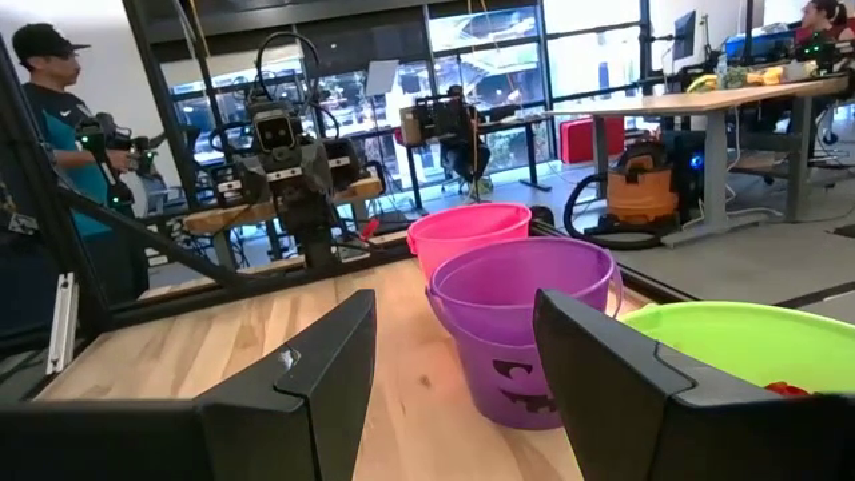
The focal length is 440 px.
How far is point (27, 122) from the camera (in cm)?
59.8
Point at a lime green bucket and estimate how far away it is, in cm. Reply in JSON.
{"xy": [772, 345], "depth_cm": 23.4}
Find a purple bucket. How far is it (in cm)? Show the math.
Pixel: (485, 285)
Endpoints: (473, 400), (548, 238)
Span in the image = sqrt((548 - 473)**2 + (400 - 238)**2) = 179 px
Real span ~ 16.1 cm
Distance = focal length * real span / span in the image = 440 * 16.1 / 179 = 39.6 cm
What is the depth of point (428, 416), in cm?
37.4
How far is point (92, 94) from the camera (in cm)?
361.1
